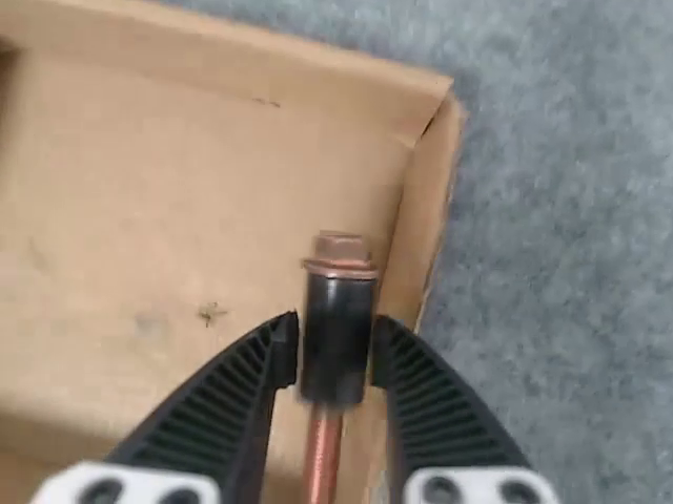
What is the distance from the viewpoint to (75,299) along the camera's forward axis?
6.48 inches

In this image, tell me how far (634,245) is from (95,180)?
0.637 ft

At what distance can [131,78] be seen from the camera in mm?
166

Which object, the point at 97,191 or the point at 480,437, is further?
the point at 97,191

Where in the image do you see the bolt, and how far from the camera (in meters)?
[340,250], 0.119 meters

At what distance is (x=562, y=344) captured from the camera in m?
0.171

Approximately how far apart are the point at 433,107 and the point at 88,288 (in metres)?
0.130

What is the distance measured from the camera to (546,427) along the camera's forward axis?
17.0cm

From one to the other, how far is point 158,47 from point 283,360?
10.0 centimetres

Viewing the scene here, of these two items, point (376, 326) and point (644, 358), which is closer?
point (376, 326)

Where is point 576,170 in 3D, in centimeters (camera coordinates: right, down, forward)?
(8.4, -3.0, 17.5)

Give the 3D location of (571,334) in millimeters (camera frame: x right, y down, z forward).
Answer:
(81, 30, 172)

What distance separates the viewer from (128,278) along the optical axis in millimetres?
166

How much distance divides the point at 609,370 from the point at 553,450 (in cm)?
3.5

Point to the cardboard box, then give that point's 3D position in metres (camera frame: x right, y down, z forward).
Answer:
(158, 177), at (-0.066, -0.026, 0.167)

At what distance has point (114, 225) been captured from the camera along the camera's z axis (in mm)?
166

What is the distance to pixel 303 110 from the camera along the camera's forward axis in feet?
0.536

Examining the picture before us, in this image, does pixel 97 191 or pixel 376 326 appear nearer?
pixel 376 326

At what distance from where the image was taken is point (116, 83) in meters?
0.166
